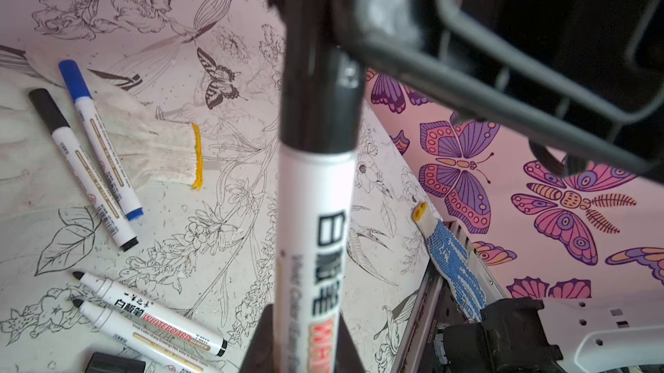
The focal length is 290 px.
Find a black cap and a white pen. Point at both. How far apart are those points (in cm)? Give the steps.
Black cap: pixel (108, 367), depth ≈ 19.5 cm
White pen: pixel (100, 140), depth ≈ 24.2 cm
Difference in the image plane ≈ 14.8 cm
Depth difference = 24.2 - 19.5 = 4.7 cm
Straight-line distance = sqrt(difference in the image plane^2 + depth difference^2) = sqrt(14.8^2 + 4.7^2) = 15.5 cm
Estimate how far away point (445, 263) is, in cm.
54.2
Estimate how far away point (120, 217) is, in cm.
23.3
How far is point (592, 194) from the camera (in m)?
0.538
